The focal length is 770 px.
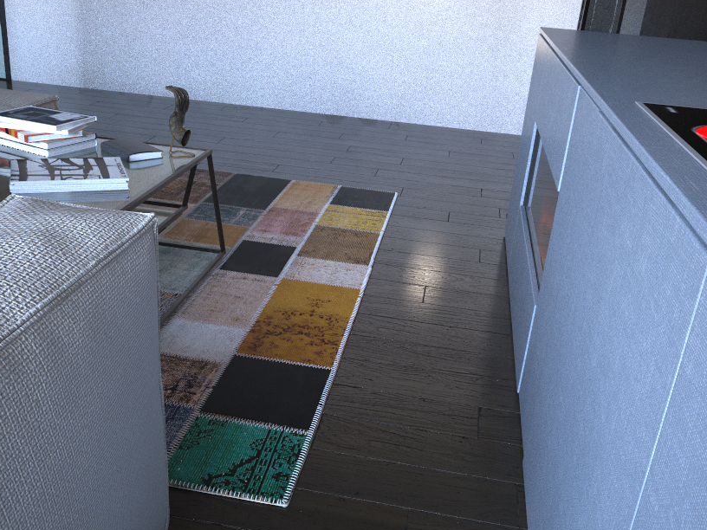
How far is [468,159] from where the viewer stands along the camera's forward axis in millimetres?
4485

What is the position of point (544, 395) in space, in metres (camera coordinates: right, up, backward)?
(0.39, -0.27, -1.59)

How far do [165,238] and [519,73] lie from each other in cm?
307

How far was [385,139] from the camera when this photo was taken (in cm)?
480

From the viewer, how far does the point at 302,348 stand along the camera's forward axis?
2185mm

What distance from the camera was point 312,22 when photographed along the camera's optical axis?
5.19m

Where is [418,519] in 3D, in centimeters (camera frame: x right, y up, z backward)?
(13, -52, -157)

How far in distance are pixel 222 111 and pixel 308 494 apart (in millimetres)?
3989

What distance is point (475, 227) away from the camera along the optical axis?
336 centimetres

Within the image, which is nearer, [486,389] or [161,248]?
[486,389]

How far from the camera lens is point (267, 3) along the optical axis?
519 cm

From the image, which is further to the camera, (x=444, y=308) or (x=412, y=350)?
(x=444, y=308)

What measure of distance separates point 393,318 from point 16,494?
1694mm

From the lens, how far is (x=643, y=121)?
1253mm

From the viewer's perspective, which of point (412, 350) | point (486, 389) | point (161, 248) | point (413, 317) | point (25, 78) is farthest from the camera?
point (25, 78)

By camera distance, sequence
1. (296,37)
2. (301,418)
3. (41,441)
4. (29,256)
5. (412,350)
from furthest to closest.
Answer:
(296,37) > (412,350) > (301,418) > (29,256) > (41,441)

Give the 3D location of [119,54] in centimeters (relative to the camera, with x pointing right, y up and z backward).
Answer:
(-166, 150, -547)

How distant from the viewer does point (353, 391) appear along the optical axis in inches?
79.3

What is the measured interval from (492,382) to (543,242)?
41 cm

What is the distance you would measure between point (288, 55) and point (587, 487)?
461 centimetres

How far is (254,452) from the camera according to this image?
1712mm

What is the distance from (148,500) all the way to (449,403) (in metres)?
0.95

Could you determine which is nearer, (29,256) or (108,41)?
(29,256)
